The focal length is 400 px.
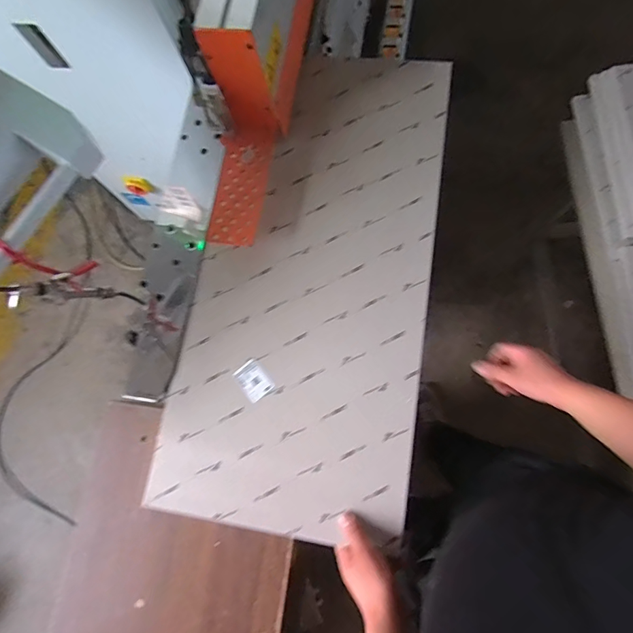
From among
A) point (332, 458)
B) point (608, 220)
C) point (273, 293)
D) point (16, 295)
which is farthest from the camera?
point (608, 220)

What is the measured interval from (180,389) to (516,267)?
4.631 ft

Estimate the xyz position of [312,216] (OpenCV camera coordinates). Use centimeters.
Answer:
(-0.7, -17.7, 71.7)

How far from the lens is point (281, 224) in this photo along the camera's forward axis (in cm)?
71.8

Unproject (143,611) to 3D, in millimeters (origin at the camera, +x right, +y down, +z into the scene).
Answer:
(-266, 452, 619)

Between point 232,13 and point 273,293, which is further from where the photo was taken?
point 273,293

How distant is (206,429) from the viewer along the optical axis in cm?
64.6

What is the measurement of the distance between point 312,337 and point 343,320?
0.06 m

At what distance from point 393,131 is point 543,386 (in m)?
0.51

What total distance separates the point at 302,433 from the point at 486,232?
4.279 feet

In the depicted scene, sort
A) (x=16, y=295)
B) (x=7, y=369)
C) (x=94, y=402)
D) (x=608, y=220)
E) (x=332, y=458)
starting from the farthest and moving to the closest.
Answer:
1. (x=7, y=369)
2. (x=94, y=402)
3. (x=608, y=220)
4. (x=332, y=458)
5. (x=16, y=295)

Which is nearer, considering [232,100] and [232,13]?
[232,13]

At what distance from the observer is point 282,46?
0.68 m

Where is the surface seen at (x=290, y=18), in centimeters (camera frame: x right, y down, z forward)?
(-4.6, -52.2, 70.7)

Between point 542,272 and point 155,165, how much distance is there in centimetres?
141.0

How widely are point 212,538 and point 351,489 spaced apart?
0.23 metres

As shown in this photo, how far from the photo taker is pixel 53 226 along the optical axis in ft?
5.97

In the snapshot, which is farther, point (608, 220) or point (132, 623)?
point (608, 220)

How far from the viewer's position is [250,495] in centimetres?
61.9

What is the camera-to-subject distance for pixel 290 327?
676 mm

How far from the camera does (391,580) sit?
20.35 inches

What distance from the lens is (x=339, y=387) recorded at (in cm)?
64.2

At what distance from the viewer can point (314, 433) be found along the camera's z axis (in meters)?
0.63
